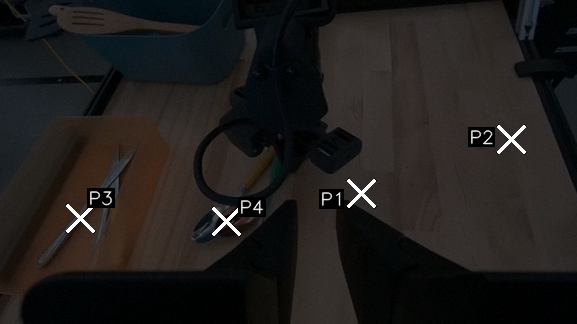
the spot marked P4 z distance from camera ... 372mm
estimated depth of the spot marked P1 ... 383mm
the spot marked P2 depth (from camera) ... 387mm
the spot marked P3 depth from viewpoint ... 432mm
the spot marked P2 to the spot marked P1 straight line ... 214mm
